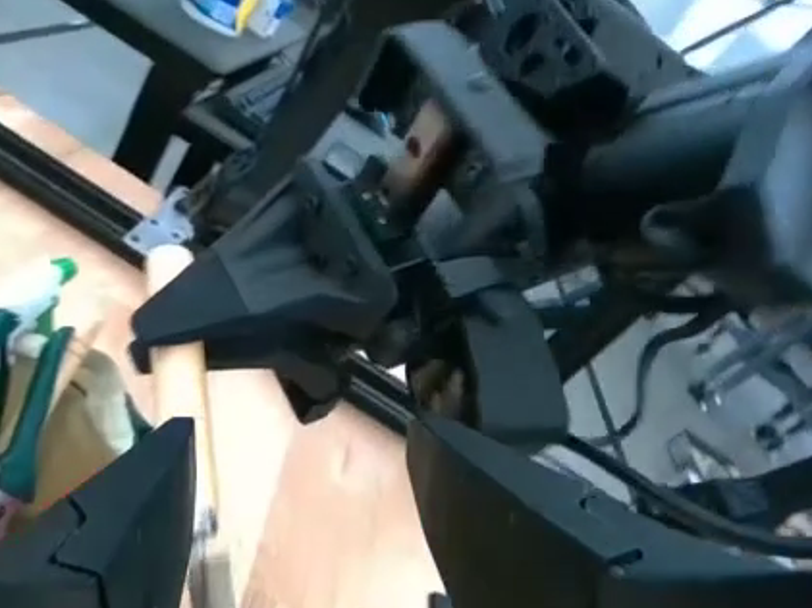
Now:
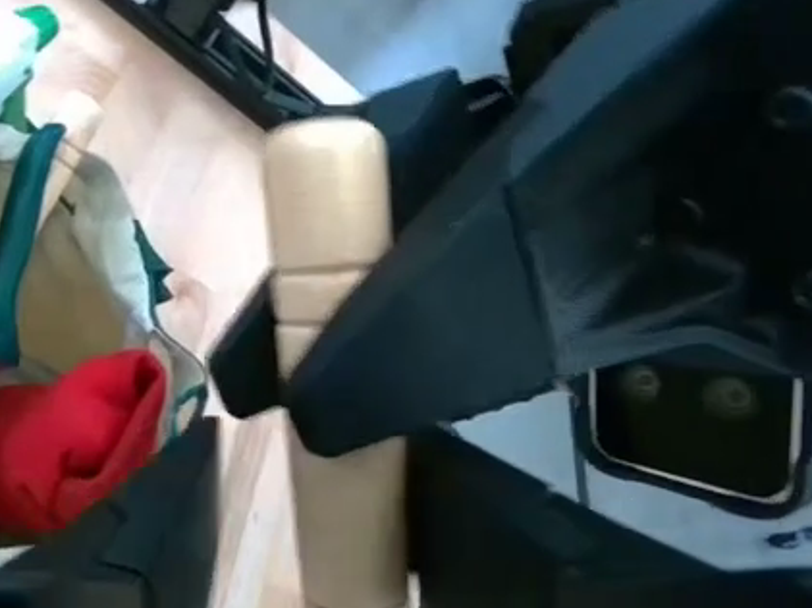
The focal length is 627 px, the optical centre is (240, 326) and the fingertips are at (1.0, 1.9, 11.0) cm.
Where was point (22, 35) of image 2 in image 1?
[51, 275]
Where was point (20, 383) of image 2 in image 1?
[33, 516]
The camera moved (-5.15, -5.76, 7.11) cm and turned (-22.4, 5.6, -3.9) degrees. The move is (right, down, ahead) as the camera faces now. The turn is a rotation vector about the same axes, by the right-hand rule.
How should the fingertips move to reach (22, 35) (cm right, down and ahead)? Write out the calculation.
In image 1: (51, 275)
Lens distortion: small
With the camera's turn undone = (51, 275) rotated by (22.4, -5.6, 3.9) degrees = (-34, -20)
Disparity in x = -34 − 22 = -56 px
Pixels from centre = -34 − 240 = -274 px
Depth = (focal length × move right − pixels from centre × move ahead) / disparity = (627 × (-5.15) − (-274) × 7.11) / (-56) = (-3229.05 − (-1948.14)) / (-56) = -1280.91 / (-56) = 22.9 cm
Right of the camera ≈ -8.1 cm
Down from the camera ≈ -10.7 cm
From the fingertips = (right, down, depth) − fingertips = (-8.1, -10.7, 22.9) − (1.0, 1.9, 11.0) = (-9.1, -12.6, 11.9) cm
Would the fingertips close on that exact spot? no
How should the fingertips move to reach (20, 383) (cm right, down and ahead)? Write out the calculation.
In image 1: (33, 516)
Lens distortion: small
With the camera's turn undone = (33, 516) rotated by (22.4, -5.6, 3.9) degrees = (-34, 251)
Disparity in y = 251 − 383 = -132 px
Pixels from centre = 251 − 326 = -75 px
Depth = (focal length × move down − pixels from centre × move ahead) / disparity = (627 × (-5.76) − (-75) × 7.11) / (-132) = (-3611.52 − (-533.25)) / (-132) = -3078.27 / (-132) = 23.3 cm
Right of the camera = (x − centre x) × depth / focal length = (20 − 240) × 23.3 / 627 = -8.2 cm
Down from the camera = (y − centre y) × depth / focal length = (383 − 326) × 23.3 / 627 = 2.1 cm
From the fingertips = (right, down, depth) − fingertips = (-8.2, 2.1, 23.3) − (1.0, 1.9, 11.0) = (-9.2, 0.2, 12.3) cm
Would the fingertips close on that exact spot? no
